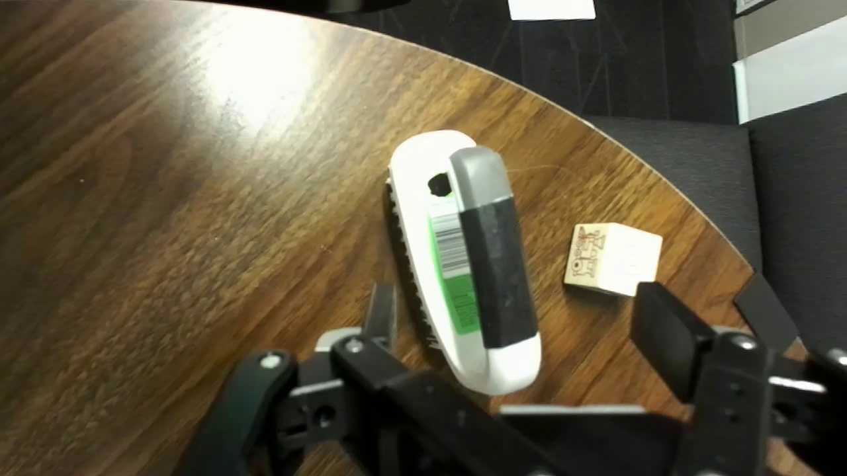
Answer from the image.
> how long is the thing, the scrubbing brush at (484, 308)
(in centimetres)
11
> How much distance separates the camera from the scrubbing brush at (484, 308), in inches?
6
